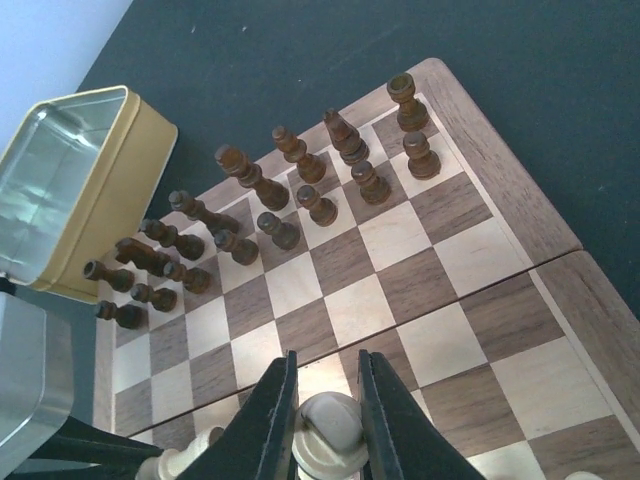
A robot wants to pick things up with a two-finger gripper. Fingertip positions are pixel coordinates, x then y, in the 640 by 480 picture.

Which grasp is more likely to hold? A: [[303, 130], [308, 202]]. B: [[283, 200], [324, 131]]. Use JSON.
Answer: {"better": "A", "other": "blocked"}

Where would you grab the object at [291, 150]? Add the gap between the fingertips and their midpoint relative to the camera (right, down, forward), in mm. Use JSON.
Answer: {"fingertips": [[301, 127], [312, 205]], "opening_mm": 59, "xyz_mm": [-6, -46, 232]}

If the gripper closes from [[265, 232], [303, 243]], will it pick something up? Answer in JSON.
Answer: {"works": true}

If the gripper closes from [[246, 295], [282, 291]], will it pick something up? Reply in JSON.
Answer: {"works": false, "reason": "misses"}

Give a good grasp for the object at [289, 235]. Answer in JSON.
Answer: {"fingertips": [[263, 238], [306, 230]]}

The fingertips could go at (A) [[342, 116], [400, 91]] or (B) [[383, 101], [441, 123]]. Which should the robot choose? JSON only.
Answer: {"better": "B", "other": "finger_hits_object"}

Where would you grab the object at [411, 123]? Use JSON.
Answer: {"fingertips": [[380, 127], [443, 98]]}

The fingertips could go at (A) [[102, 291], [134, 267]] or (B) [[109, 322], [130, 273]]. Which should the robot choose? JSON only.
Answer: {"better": "A", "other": "blocked"}

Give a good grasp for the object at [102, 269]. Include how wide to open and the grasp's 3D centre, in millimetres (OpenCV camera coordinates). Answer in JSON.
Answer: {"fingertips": [[107, 303], [129, 256]], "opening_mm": 35, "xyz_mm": [-140, 27, 277]}

